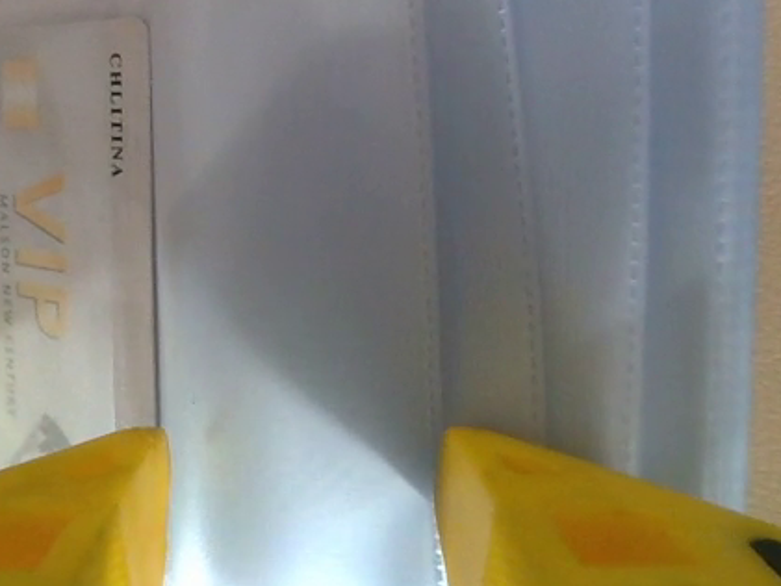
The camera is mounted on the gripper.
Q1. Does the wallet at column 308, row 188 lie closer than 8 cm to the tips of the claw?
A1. yes

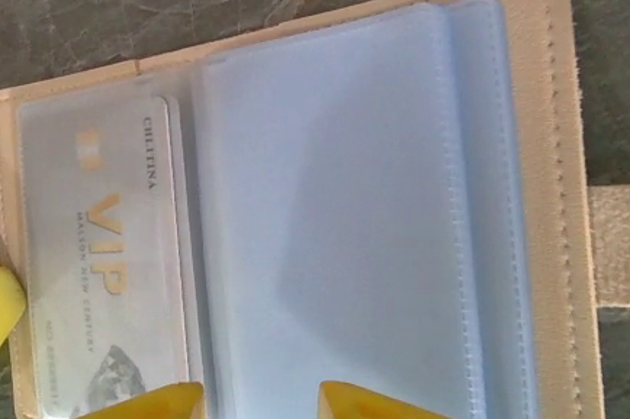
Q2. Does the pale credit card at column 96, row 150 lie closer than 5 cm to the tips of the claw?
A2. no

